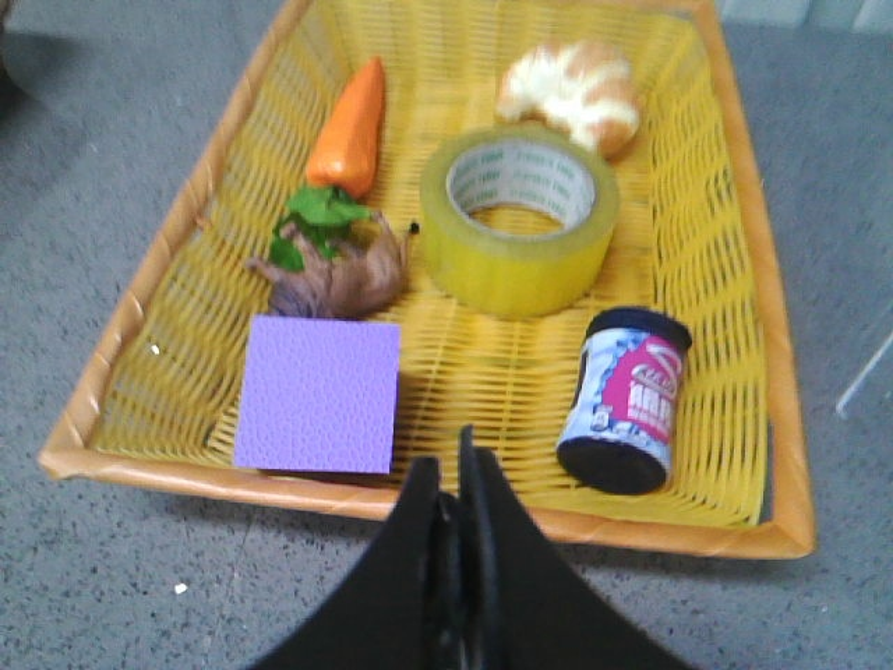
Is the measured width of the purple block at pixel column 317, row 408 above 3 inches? no
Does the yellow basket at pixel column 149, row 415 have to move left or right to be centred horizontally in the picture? right
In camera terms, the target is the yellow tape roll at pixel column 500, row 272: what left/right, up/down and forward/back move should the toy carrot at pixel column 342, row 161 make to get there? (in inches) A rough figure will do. 3 inches right, 3 inches down, 2 inches back
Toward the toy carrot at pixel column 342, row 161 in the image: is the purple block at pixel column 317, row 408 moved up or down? up
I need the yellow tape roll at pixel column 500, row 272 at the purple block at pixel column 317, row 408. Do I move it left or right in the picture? left
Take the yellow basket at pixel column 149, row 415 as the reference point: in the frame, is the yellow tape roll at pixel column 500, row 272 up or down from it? up
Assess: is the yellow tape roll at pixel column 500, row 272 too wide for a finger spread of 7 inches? no
